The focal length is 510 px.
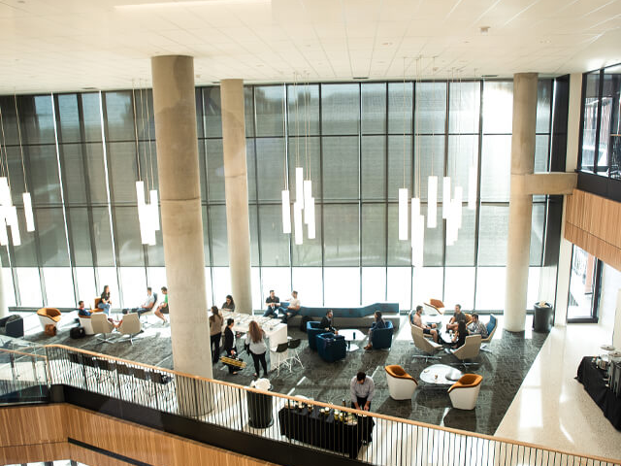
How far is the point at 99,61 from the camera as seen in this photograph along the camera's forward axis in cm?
896

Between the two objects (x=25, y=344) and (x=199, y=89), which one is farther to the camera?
(x=199, y=89)

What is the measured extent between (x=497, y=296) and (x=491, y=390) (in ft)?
20.5

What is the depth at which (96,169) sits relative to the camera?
1479 centimetres

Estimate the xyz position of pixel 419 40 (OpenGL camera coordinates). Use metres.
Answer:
(1.61, 2.84, -7.42)

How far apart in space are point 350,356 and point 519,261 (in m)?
4.89

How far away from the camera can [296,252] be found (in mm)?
14450

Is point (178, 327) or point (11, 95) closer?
point (178, 327)

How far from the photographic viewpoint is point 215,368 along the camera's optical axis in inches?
436

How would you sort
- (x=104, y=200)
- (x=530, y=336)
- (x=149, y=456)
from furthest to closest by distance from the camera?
1. (x=104, y=200)
2. (x=530, y=336)
3. (x=149, y=456)

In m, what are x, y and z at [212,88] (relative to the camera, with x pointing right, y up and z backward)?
(-2.68, 3.94, -13.93)

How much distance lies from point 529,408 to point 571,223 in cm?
499

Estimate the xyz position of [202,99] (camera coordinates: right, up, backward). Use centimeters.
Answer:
(-297, 367, -1405)

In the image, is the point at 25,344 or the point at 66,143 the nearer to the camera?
the point at 25,344

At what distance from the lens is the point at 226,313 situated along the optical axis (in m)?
12.3

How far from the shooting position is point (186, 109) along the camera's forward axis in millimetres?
8336

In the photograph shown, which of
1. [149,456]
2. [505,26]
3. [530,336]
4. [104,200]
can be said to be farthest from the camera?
[104,200]

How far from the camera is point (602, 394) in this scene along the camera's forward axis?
8950 mm

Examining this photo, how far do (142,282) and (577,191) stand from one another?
1218 centimetres

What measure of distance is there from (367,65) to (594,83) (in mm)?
5848

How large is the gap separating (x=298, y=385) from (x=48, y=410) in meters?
4.67

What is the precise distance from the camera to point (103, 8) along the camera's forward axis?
534 cm

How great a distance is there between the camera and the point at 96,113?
14555 millimetres
